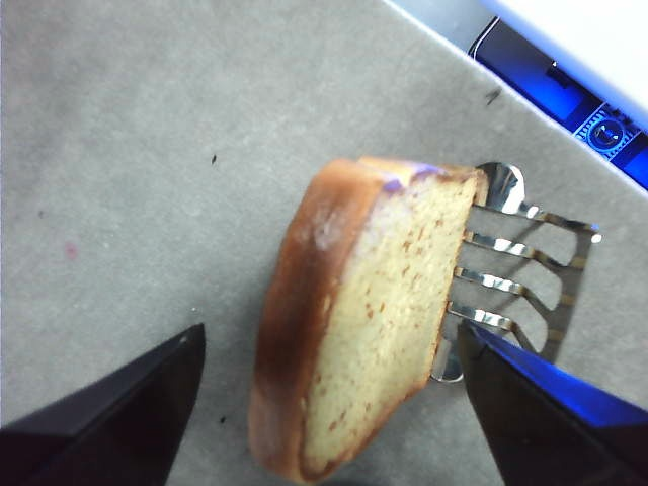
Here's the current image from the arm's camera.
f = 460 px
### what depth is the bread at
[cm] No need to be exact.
13

